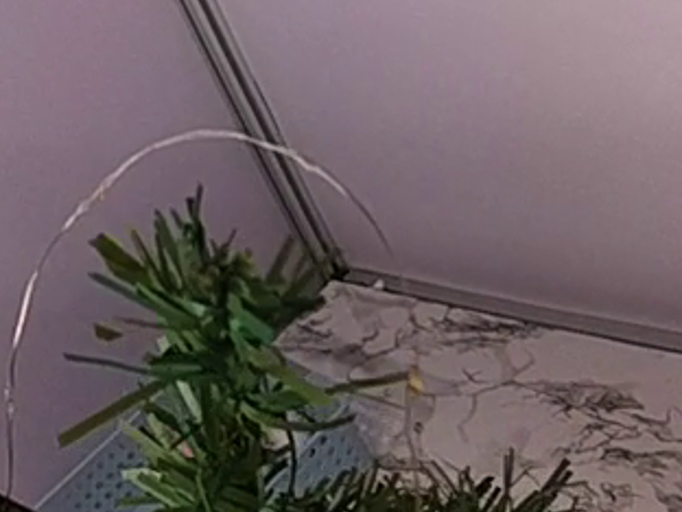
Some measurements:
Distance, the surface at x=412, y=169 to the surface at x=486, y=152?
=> The real-world distance between the surface at x=412, y=169 and the surface at x=486, y=152 is approximately 104 millimetres.
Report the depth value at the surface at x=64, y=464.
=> The surface at x=64, y=464 appears at a camera distance of 753 millimetres.
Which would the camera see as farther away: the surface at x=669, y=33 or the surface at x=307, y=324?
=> Given the surface at x=669, y=33 and the surface at x=307, y=324, the farther one from the lens is the surface at x=307, y=324.
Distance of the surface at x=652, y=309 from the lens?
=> The distance from the camera to the surface at x=652, y=309 comes out to 650 millimetres.
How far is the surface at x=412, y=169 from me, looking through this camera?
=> From the lens, the surface at x=412, y=169 is about 752 millimetres away.
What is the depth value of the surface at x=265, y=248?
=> The scene depth at the surface at x=265, y=248 is 903 millimetres.
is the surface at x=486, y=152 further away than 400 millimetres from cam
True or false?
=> true
